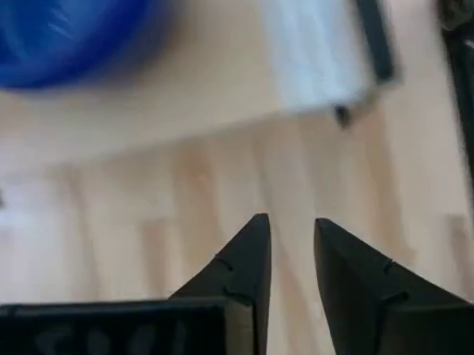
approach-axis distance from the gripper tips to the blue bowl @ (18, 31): 9.4 cm
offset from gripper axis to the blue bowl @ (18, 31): Left by 13.8 cm and up by 6.3 cm
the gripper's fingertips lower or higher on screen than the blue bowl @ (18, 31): Lower
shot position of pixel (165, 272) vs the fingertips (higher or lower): Lower
